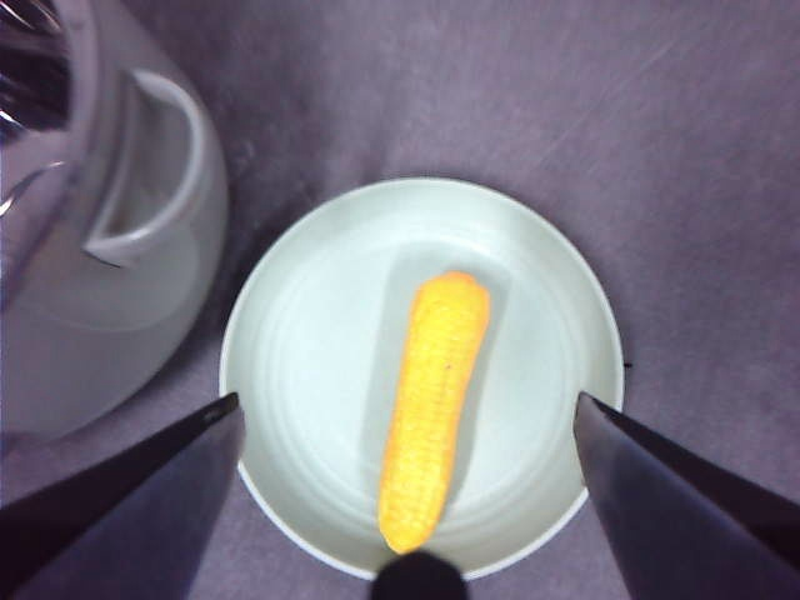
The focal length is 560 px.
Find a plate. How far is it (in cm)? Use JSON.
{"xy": [313, 325], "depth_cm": 31.5}
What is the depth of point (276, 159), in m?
0.345
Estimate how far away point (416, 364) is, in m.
0.270
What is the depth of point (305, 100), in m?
0.353
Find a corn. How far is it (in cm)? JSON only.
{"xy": [431, 406], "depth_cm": 26.4}
